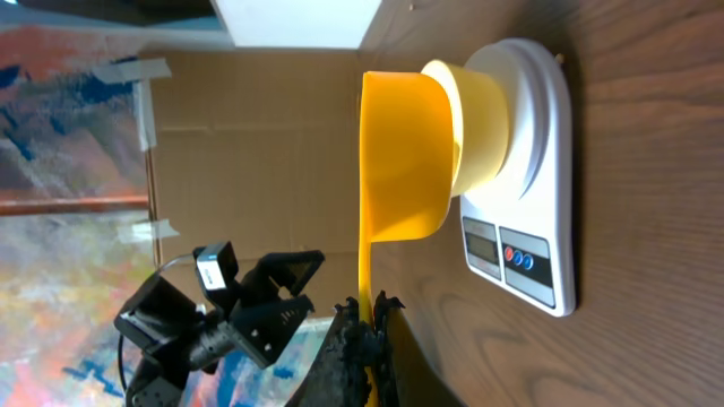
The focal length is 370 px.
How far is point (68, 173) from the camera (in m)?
0.991
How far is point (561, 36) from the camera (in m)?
0.273
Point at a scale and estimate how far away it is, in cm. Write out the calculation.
Location: (514, 208)
Opposite edges: (513, 38), (519, 296)
Apparent size = sqrt((519 - 513)^2 + (296 - 38)^2) = 258 px
Actual size ≈ 21.6 cm
Distance = focal length * actual size / apparent size = 370 * 21.6 / 258 = 31.0 cm
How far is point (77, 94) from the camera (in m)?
0.977
